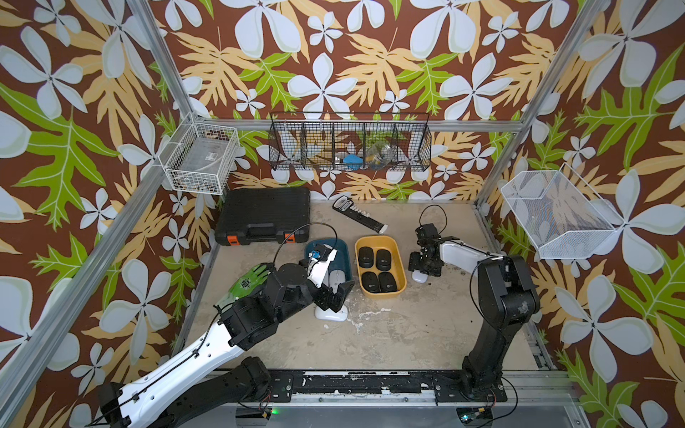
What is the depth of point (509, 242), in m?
1.058
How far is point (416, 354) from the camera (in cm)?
81.8
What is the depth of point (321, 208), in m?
1.214
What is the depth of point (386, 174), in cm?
114.7
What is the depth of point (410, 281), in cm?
97.3
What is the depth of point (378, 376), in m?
0.780
